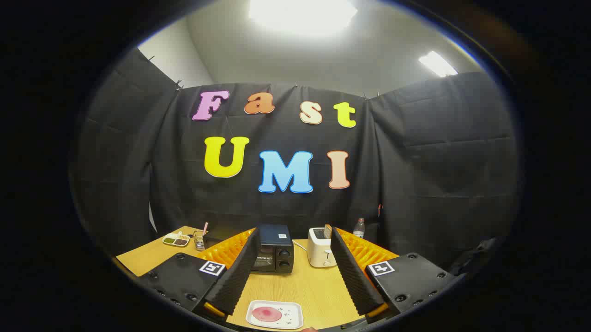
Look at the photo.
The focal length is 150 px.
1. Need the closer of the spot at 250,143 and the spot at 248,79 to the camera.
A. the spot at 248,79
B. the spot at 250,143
B.
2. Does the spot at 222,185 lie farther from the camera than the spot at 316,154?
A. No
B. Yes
A.
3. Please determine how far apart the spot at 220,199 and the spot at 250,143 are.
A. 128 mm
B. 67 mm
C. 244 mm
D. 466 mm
D.
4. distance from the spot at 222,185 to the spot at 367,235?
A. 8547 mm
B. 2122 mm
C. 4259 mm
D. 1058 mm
D.
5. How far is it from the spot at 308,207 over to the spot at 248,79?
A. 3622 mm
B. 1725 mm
B.
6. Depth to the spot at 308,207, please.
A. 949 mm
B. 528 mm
A.
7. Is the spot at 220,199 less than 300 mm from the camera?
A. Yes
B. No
B.
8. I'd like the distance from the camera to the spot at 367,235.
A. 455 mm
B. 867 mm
B.
